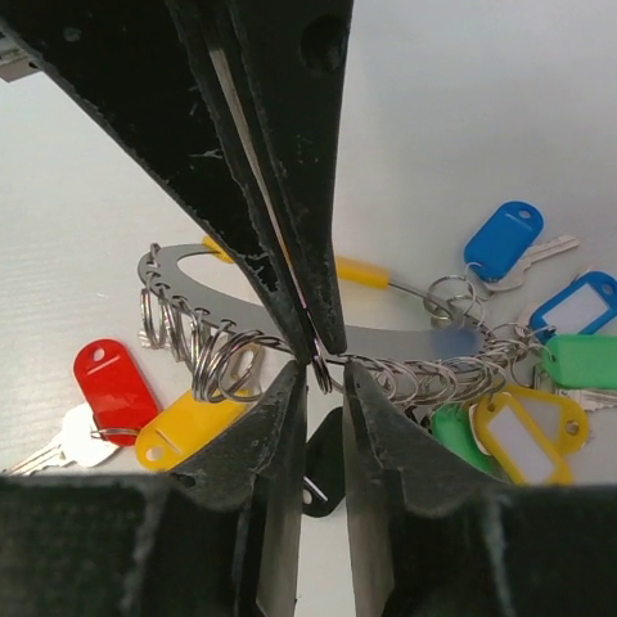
Suppose the blue tag at (496, 247) leans over sideways onto the red-tagged key at (115, 388). Which side of the blue tag at (496, 247) should be propped, left or right, camera's view? Answer: left
Taking image rows numbered from the bottom, is the row of the blue tag at (496, 247) minus the row of the yellow key at (512, 437) positive or negative? Answer: positive
Interpolating halfway from the red-tagged key at (115, 388) toward the green tag at (588, 360), is the new point to the left or right of where you started? Answer: right
Taking min over x of the image's centre point and the blue tag at (496, 247), which would be picked, the object or the centre? Answer: the centre
